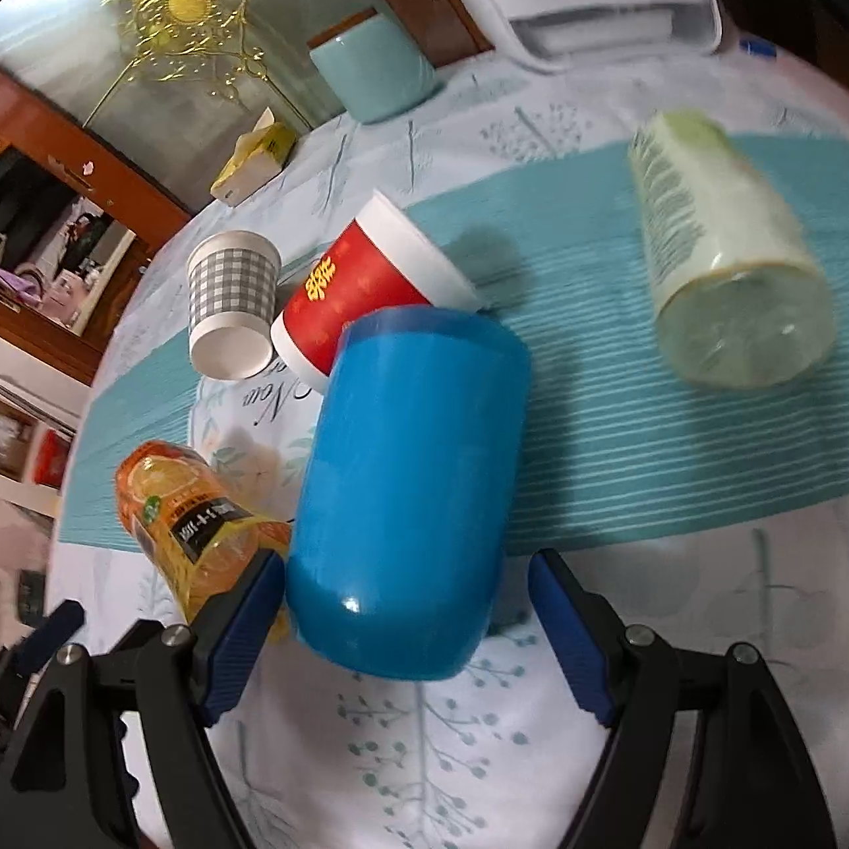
Suppose the image is cut in two down the middle and only the left piece is saved. Is the pale green bottle at column 728, row 263 in the saved piece?
A: no B: yes
Answer: A
A point further along the ray from the blue plastic cup past the pale green bottle at column 728, row 263 lies on which side of the pale green bottle at column 728, row 263, left or right?
A: right B: left
Answer: A
